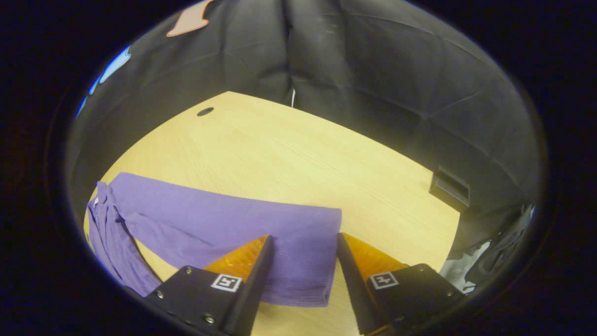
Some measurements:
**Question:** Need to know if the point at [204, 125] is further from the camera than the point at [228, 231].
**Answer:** Yes

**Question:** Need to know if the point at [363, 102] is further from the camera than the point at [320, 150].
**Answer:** Yes

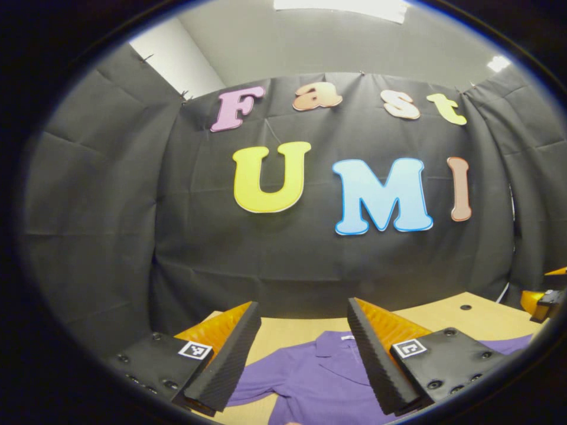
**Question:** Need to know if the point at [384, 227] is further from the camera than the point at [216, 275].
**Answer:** No

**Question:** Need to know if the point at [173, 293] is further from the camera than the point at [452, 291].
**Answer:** Yes

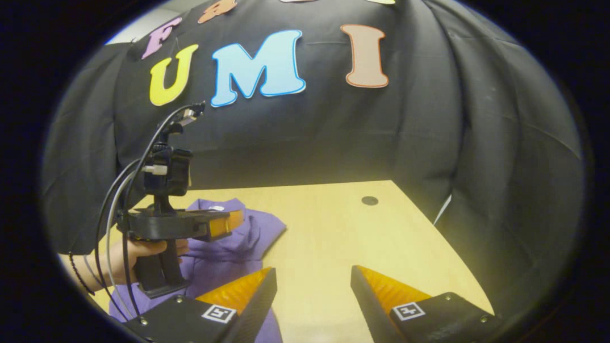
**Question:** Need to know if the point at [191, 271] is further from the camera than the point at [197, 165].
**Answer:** No

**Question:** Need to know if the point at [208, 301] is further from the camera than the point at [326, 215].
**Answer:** No

